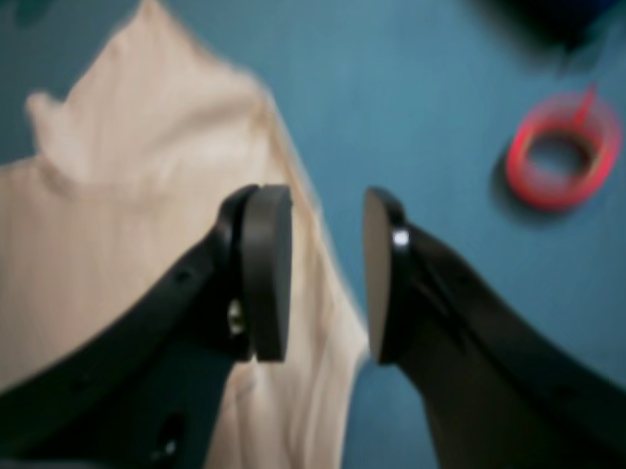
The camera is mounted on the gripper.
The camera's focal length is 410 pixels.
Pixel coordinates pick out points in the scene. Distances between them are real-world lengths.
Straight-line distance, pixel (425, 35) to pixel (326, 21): seven centimetres.
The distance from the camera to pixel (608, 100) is twenty-one centimetres.
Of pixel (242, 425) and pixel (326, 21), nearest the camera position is pixel (242, 425).
